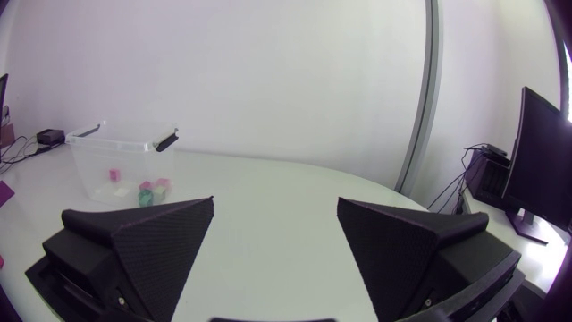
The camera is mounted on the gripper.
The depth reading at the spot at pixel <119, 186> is 14 in.
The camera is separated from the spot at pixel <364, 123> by 31 in.
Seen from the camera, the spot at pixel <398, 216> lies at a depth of 2 in.
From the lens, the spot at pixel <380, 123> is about 31 in away.
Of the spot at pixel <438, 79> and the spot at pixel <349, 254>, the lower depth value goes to the spot at pixel <349, 254>.
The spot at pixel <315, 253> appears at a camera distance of 14 in.
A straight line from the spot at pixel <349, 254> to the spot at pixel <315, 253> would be 3 in long.
